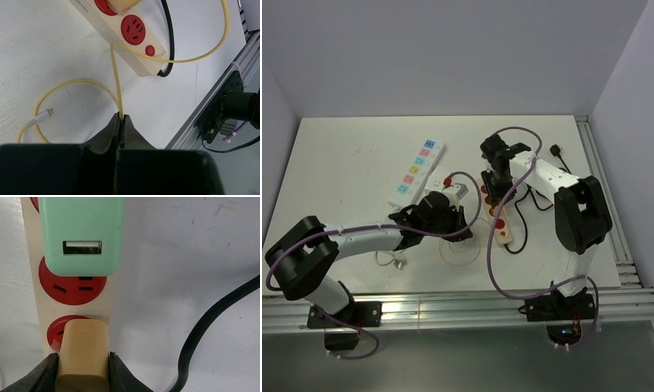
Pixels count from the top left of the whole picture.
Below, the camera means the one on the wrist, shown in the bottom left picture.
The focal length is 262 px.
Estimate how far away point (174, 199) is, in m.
0.143
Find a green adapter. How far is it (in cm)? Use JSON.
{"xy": [81, 215], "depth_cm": 7.7}
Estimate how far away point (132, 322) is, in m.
0.198
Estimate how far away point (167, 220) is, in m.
0.150
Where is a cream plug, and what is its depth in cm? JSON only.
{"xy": [84, 348], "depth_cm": 13.5}
